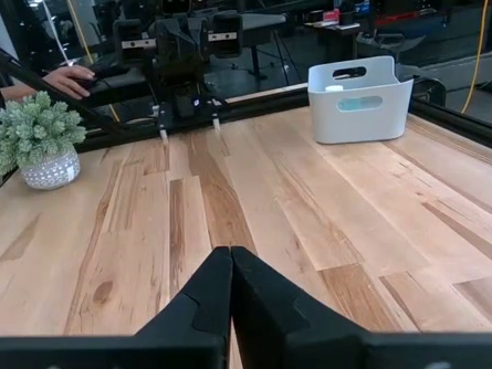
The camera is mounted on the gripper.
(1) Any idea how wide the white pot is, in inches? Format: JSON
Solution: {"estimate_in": 2.0}
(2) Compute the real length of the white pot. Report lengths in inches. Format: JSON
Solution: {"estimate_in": 3.4}
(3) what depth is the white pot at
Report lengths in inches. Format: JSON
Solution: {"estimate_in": 22.2}
